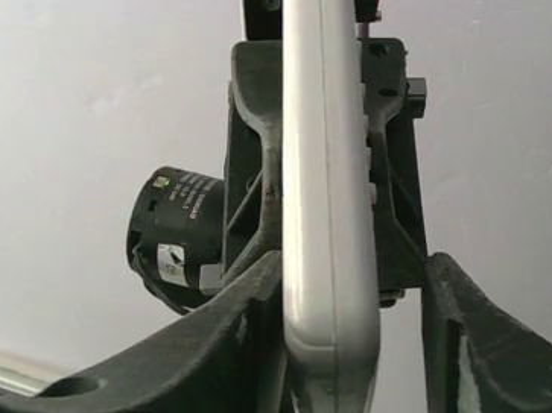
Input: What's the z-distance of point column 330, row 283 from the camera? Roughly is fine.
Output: 0.11 meters or so.
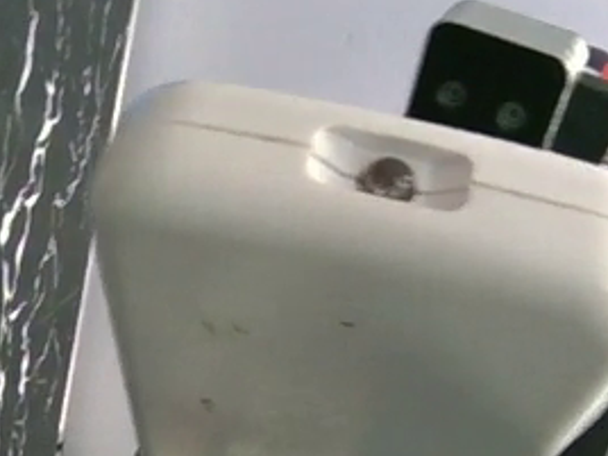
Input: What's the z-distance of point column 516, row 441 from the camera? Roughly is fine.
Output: 0.11 meters or so.
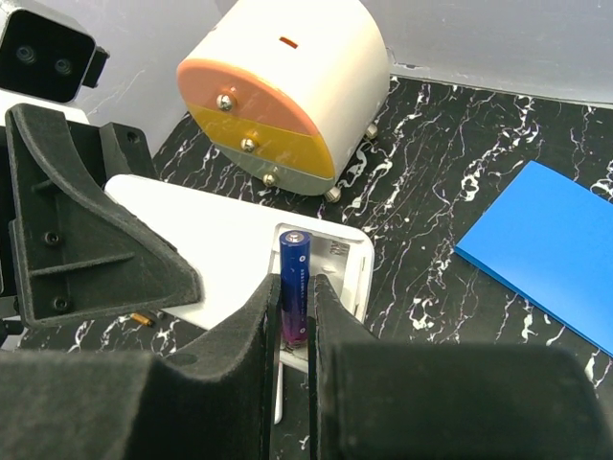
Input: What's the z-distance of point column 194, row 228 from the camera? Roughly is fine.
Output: 0.17 meters or so.
